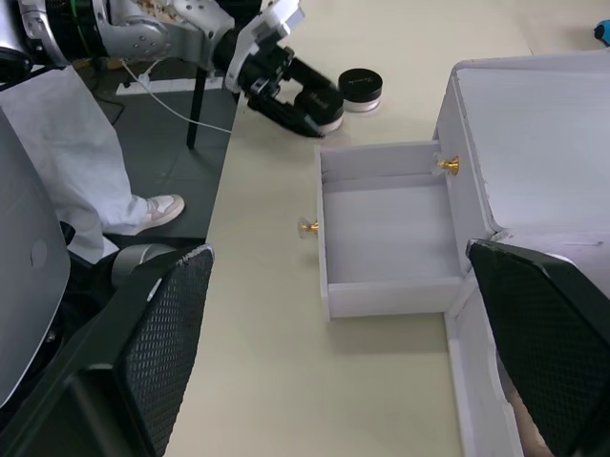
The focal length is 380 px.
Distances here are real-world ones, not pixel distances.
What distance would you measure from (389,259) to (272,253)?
0.10 meters

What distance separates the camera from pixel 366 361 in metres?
0.28

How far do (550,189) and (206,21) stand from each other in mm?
337

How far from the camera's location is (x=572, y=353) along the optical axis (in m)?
0.07

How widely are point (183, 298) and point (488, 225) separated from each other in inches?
7.50

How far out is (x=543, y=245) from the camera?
207mm

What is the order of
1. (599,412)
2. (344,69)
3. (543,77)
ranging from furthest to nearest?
1. (344,69)
2. (543,77)
3. (599,412)

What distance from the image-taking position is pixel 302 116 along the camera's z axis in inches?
15.47

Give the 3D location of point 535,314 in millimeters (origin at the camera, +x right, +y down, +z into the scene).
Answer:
(46, 17, 75)

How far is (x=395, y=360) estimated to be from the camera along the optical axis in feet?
0.92

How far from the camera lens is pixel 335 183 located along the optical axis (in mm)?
371

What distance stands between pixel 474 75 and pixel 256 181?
0.22 metres

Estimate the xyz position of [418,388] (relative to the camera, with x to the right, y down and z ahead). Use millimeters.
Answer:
(81, 115, 267)

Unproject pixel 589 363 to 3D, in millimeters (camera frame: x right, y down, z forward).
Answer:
(47, 23, 62)

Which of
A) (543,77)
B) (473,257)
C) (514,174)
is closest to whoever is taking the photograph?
(473,257)

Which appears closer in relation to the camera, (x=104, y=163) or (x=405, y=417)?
(x=405, y=417)

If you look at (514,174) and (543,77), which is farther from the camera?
(543,77)

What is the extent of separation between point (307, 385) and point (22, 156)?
24.9 cm

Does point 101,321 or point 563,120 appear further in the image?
point 563,120

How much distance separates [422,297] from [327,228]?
4.28 inches

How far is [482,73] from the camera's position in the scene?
0.28 metres

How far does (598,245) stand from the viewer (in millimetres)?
208

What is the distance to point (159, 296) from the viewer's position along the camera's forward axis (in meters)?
0.07
